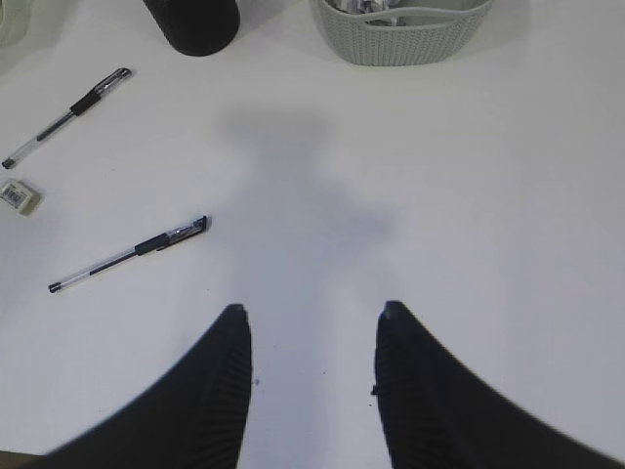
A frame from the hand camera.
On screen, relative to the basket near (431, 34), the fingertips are lower.
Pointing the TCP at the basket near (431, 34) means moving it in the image up.
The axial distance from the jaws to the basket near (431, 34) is 31.9 cm.
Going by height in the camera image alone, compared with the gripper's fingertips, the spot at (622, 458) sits lower.
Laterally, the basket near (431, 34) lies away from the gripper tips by 10.6 cm right.
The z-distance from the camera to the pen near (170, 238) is 43.0 cm.
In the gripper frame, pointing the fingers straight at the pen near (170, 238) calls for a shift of 11.9 cm left and 12.3 cm down.
